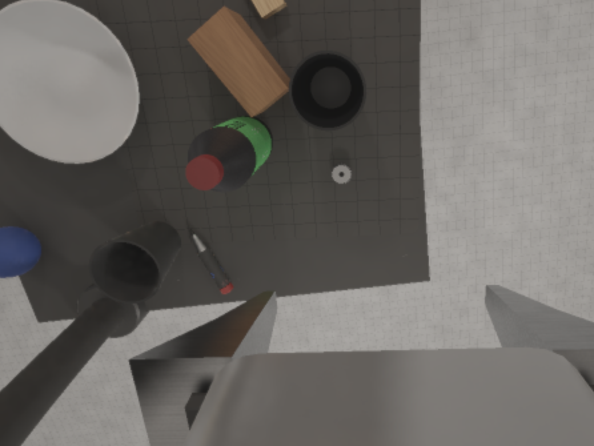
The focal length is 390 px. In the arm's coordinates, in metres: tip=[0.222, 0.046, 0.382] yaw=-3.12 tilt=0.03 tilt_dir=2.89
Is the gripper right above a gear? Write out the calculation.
Gear: pixel (338, 176)
Where the gripper would land: (356, 141)
Error right in the picture ≈ -0.025 m
Error up in the picture ≈ -0.043 m
Picture right, in the arm's axes = (cos(yaw), sin(yaw)) = (cos(-3.12), sin(-3.12)) = (-1.000, -0.022)
Picture up, in the arm's axes = (-sin(yaw), cos(yaw)) = (0.022, -1.000)
Move = error right * picture right + error up * picture up = -0.025 * (-1.000, -0.022) + (-0.043) * (0.022, -1.000) = (0.024, 0.044) m
Target = tip + move = (0.222, 0.046) + (0.024, 0.044) = (0.246, 0.090) m
Length of the move = sqrt(0.024^2 + 0.044^2) = 0.050 m
Lined up (within 0.02 m)? 0.050 >= 0.02, so no
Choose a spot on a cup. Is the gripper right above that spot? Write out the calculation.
Cup: pixel (328, 91)
Where the gripper would land: (356, 141)
Error right in the picture ≈ -0.033 m
Error up in the picture ≈ 0.065 m
Picture right, in the arm's axes = (cos(yaw), sin(yaw)) = (cos(-3.12), sin(-3.12)) = (-1.000, -0.022)
Picture up, in the arm's axes = (-sin(yaw), cos(yaw)) = (0.022, -1.000)
Move = error right * picture right + error up * picture up = -0.033 * (-1.000, -0.022) + 0.065 * (0.022, -1.000) = (0.034, -0.064) m
Target = tip + move = (0.222, 0.046) + (0.034, -0.064) = (0.256, -0.018) m
Length of the move = sqrt(0.034^2 + (-0.064)^2) = 0.072 m
Lined up (within 0.02 m)? 0.072 >= 0.02, so no
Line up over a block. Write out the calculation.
Block: pixel (240, 61)
Where the gripper would land: (356, 141)
Error right in the picture ≈ -0.122 m
Error up in the picture ≈ 0.102 m
Picture right, in the arm's axes = (cos(yaw), sin(yaw)) = (cos(-3.12), sin(-3.12)) = (-1.000, -0.022)
Picture up, in the arm's axes = (-sin(yaw), cos(yaw)) = (0.022, -1.000)
Move = error right * picture right + error up * picture up = -0.122 * (-1.000, -0.022) + 0.102 * (0.022, -1.000) = (0.124, -0.099) m
Target = tip + move = (0.222, 0.046) + (0.124, -0.099) = (0.346, -0.053) m
Length of the move = sqrt(0.124^2 + (-0.099)^2) = 0.159 m
Already lined up (within 0.02 m)? 0.159 >= 0.02, so no
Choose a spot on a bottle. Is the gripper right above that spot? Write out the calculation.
Bottle: pixel (228, 153)
Where the gripper would land: (356, 141)
Error right in the picture ≈ -0.125 m
Error up in the picture ≈ 0.018 m (measured in the arm's xy plane; from this camera angle, the point appears below the landing spot)
Picture right, in the arm's axes = (cos(yaw), sin(yaw)) = (cos(-3.12), sin(-3.12)) = (-1.000, -0.022)
Picture up, in the arm's axes = (-sin(yaw), cos(yaw)) = (0.022, -1.000)
Move = error right * picture right + error up * picture up = -0.125 * (-1.000, -0.022) + 0.018 * (0.022, -1.000) = (0.125, -0.015) m
Target = tip + move = (0.222, 0.046) + (0.125, -0.015) = (0.347, 0.031) m
Length of the move = sqrt(0.125^2 + (-0.015)^2) = 0.126 m
Lined up (within 0.02 m)? 0.126 >= 0.02, so no
